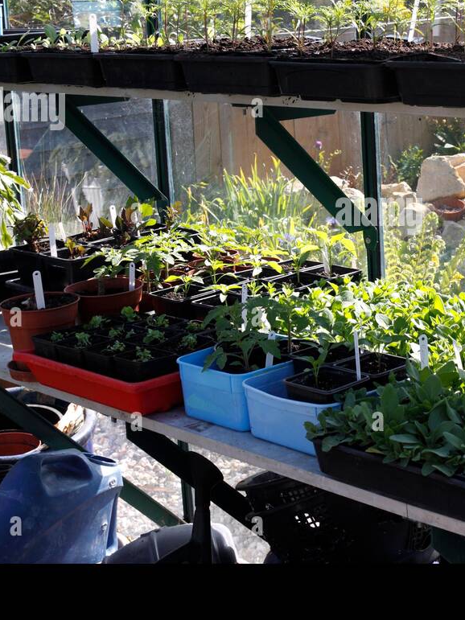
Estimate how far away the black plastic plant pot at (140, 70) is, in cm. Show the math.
Opposite edges: (101, 72), (182, 72)
Physical size ≈ 23.6 cm
Apparent size = 182 − 101 = 81 px
Focal length ≈ 1050 px
Distance from the camera = focal length × physical size ÷ apparent size = 1050 × 23.6 ÷ 81 = 305.9 cm
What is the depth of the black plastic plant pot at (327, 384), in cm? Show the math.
Opposite edges: (285, 384), (369, 384)
Physical size ≈ 20.0 cm
Apparent size = 369 − 285 = 84 px
Distance from the camera = focal length × physical size ÷ apparent size = 1050 × 20.0 ÷ 84 = 250.0 cm
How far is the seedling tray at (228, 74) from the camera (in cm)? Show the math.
Opposite edges: (181, 71), (275, 76)
Physical size ≈ 25.3 cm
Apparent size = √((275 − 181)² + (76 − 71)²) = 94 px
Distance from the camera = focal length × physical size ÷ apparent size = 1050 × 25.3 ÷ 94 = 282.6 cm
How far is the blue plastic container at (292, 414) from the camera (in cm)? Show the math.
Opposite edges: (243, 384), (318, 415)
Physical size ≈ 19.1 cm
Apparent size = √((318 − 243)² + (415 − 384)²) = 81 px
Distance from the camera = focal length × physical size ÷ apparent size = 1050 × 19.1 ÷ 81 = 247.6 cm
